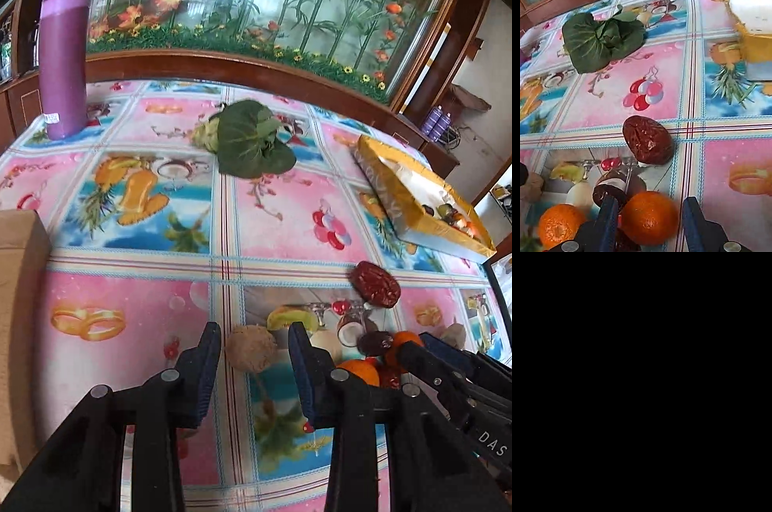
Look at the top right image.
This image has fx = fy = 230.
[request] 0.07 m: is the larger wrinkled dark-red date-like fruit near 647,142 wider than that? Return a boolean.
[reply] false
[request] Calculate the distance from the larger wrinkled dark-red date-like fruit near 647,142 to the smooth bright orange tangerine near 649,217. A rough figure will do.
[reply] 5 cm
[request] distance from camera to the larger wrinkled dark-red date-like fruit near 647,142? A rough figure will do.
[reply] About 15 cm.
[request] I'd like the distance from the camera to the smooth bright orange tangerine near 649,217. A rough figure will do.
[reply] I'd say 12 cm.
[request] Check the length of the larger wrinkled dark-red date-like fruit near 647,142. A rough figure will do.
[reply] It measures roughly 4 cm.
